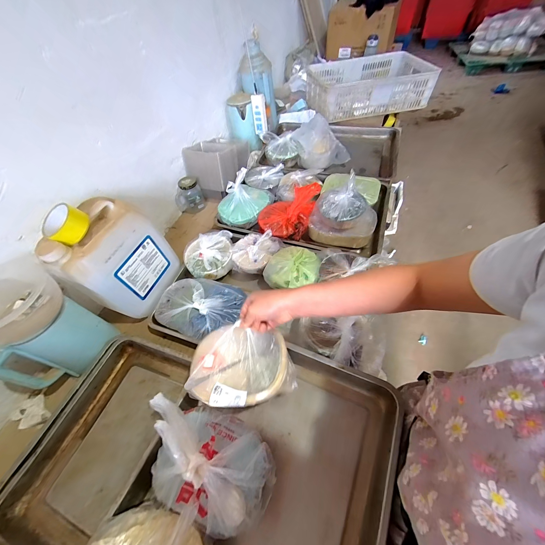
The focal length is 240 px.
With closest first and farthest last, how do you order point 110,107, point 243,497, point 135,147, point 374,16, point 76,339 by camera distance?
point 243,497 → point 76,339 → point 110,107 → point 135,147 → point 374,16

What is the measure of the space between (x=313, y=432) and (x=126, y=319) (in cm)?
62.0

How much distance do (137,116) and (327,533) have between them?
1.085 metres

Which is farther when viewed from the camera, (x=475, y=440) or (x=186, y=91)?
(x=186, y=91)

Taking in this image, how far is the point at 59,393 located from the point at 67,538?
0.308m

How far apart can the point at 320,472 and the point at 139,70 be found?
3.667 feet

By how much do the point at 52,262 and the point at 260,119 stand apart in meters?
0.961

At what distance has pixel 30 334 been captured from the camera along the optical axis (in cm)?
49.1

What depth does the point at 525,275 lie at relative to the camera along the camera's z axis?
21.5 centimetres

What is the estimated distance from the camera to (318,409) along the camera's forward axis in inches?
18.27

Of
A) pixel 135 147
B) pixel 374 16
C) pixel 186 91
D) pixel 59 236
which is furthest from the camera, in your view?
pixel 374 16

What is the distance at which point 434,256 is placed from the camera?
175.1 centimetres

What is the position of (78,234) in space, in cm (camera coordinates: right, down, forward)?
(-43.5, -8.6, 53.7)

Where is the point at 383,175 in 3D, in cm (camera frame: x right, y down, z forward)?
(50.7, -44.7, 109.7)

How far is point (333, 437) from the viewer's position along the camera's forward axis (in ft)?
1.441

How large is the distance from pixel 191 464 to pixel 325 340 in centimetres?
35.1

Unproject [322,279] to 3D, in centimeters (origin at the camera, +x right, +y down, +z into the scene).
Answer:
(13.7, 1.8, 65.4)

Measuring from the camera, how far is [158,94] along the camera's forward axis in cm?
80.2

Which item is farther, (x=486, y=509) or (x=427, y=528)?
(x=427, y=528)

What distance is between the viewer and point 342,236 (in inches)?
29.99

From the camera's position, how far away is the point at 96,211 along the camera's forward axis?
1.897 ft

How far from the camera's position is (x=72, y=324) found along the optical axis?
0.565 meters

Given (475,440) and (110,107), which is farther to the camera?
(110,107)
